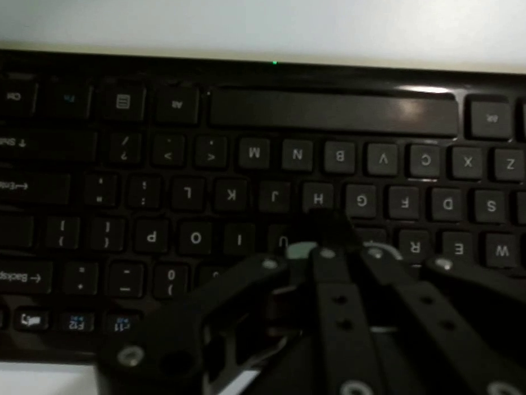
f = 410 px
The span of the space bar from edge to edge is 0.017 m.
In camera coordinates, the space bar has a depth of 0.183 m.
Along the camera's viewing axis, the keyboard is 0.180 m out.
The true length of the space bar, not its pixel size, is 0.109 m.
